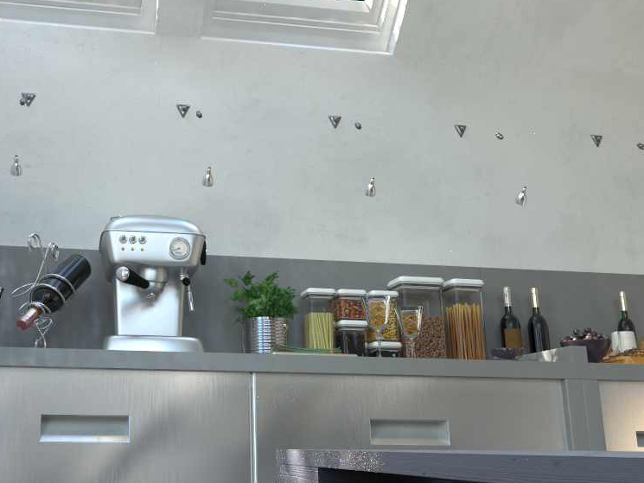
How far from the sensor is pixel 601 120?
11.3ft

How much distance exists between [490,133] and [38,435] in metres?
2.20

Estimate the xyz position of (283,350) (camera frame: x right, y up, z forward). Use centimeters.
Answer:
(-12, -34, 233)

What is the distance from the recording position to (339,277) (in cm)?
289

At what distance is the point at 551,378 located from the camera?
2409mm

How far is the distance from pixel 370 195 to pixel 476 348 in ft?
2.24

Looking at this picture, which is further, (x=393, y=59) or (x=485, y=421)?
(x=393, y=59)

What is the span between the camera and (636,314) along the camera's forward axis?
3.25 m

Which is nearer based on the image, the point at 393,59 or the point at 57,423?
the point at 57,423

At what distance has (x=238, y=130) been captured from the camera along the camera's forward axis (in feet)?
9.60

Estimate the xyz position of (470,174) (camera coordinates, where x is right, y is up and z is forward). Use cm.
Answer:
(58, 26, 319)

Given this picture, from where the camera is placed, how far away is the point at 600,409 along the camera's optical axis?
2432mm

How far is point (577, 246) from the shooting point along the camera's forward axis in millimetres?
3256

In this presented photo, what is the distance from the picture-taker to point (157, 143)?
2.81 m

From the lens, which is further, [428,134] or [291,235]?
[428,134]

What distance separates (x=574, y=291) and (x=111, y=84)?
6.45ft

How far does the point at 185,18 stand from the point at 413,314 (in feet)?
4.66

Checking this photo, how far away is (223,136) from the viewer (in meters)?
2.90

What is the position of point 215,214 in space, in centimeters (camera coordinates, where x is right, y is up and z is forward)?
(-39, 10, 281)

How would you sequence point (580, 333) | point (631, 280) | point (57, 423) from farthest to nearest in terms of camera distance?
point (631, 280), point (580, 333), point (57, 423)

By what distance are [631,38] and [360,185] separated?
136cm

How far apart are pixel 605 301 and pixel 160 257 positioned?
1.84m

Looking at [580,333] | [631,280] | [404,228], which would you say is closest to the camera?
[580,333]
